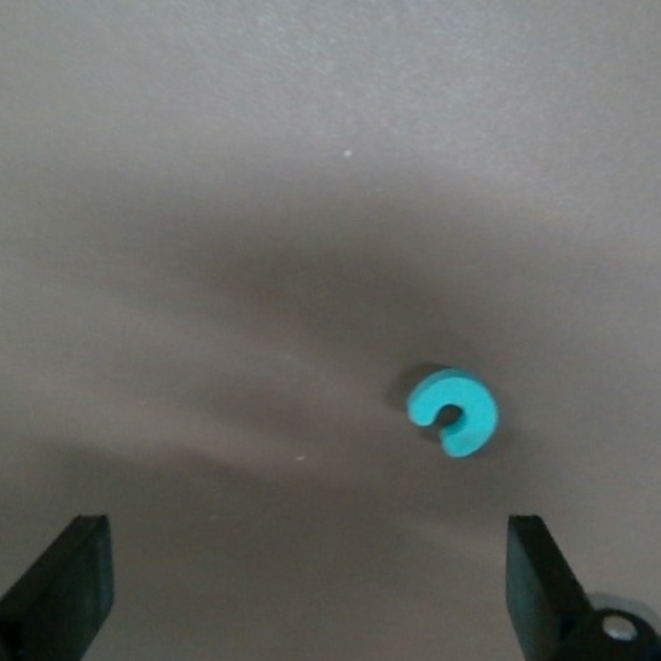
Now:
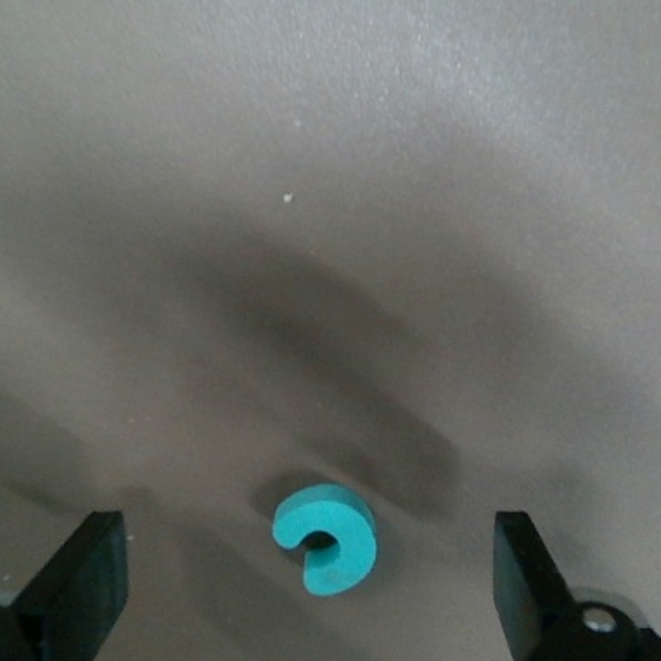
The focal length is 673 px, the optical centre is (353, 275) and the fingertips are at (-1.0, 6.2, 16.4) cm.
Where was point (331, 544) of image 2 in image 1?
[459, 415]
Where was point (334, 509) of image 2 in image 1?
[459, 385]
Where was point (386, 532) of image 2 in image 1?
[504, 401]
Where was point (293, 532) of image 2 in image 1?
[426, 410]
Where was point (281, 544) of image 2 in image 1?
[417, 422]
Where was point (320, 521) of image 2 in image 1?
[449, 397]
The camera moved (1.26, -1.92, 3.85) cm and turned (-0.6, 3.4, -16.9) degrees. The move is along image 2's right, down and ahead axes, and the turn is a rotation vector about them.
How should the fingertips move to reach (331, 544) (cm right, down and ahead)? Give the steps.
Match in image 1: (459, 415)
Lens distortion: small
With the camera's turn undone = (459, 415) rotated by (0.6, -3.4, 16.9) degrees = (375, 426)
Shift in y = 426 - 544 = -118 px
Pixels from centre = 426 - 275 = 151 px
Depth = (focal length * move down - pixels from centre * move ahead) / shift = (673 * (-1.92) - 151 * 3.85) / (-118) = (-1292.16 - 581.35) / (-118) = -1873.51 / (-118) = 15.9 cm
Right of the camera = (x - centre x) * depth / focal length = (331 - 353) * 15.9 / 673 = -0.5 cm
Down from the camera = (y - centre y) * depth / focal length = (544 - 275) * 15.9 / 673 = 6.4 cm
Offset = (right, down, depth) - fingertips = (-0.5, 6.4, 15.9) - (-1.0, 6.2, 16.4) = (0.5, 0.2, -0.5) cm
Would the fingertips close on that exact spot? yes
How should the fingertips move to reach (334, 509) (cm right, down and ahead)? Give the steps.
Match in image 1: (459, 385)
Lens distortion: small
With the camera's turn undone = (459, 385) rotated by (0.6, -3.4, 16.9) degrees = (384, 397)
Shift in y = 397 - 509 = -112 px
Pixels from centre = 397 - 275 = 122 px
Depth = (focal length * move down - pixels from centre * move ahead) / shift = (673 * (-1.92) - 122 * 3.85) / (-112) = (-1292.16 - 469.7) / (-112) = -1761.86 / (-112) = 15.7 cm
Right of the camera = (x - centre x) * depth / focal length = (334 - 353) * 15.7 / 673 = -0.4 cm
Down from the camera = (y - centre y) * depth / focal length = (509 - 275) * 15.7 / 673 = 5.5 cm
Offset = (right, down, depth) - fingertips = (-0.4, 5.5, 15.7) - (-1.0, 6.2, 16.4) = (0.6, -0.7, -0.7) cm
Would the fingertips close on that exact spot? yes
